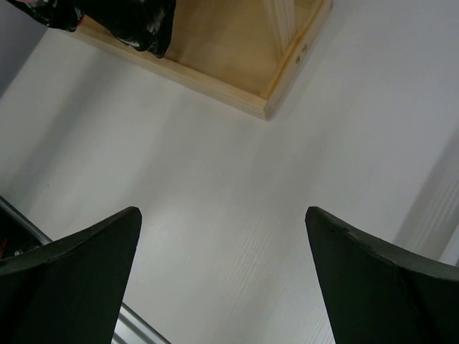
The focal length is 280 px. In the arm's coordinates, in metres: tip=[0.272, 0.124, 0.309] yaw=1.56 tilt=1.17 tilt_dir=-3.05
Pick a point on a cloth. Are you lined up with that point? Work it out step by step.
Cloth: at (140, 23)
Spot straight below the gripper: (273, 240)
Error right in the picture ~ -0.168 m
Error up in the picture ~ 0.310 m
Picture right, in the arm's axes = (cos(yaw), sin(yaw)) = (cos(1.56), sin(1.56)) = (0.011, 1.000)
Picture up, in the arm's axes = (-sin(yaw), cos(yaw)) = (-1.000, 0.011)
Move = error right * picture right + error up * picture up = -0.168 * (0.011, 1.000) + 0.310 * (-1.000, 0.011) = (-0.312, -0.165) m
New position = tip + move = (0.272, 0.124) + (-0.312, -0.165) = (-0.040, -0.041) m
Distance to move = sqrt((-0.312)**2 + (-0.165)**2) = 0.353 m
Lined up (within 0.02 m)? 0.353 >= 0.02, so no
